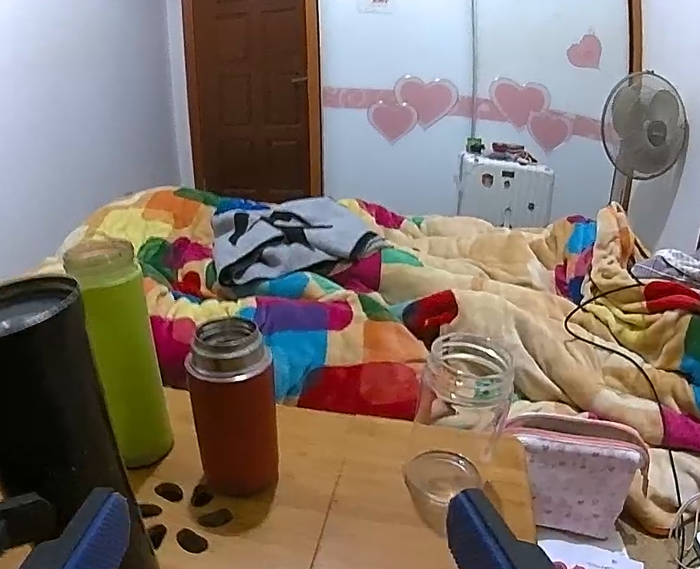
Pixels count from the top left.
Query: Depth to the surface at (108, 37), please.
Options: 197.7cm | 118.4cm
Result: 197.7cm
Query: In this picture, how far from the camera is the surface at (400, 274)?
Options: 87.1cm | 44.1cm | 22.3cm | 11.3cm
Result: 87.1cm
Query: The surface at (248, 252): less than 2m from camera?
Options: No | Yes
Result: Yes
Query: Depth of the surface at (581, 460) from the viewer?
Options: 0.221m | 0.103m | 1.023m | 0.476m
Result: 0.476m
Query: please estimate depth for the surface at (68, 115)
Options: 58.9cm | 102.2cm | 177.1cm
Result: 177.1cm
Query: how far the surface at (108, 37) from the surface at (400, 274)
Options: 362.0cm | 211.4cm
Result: 211.4cm
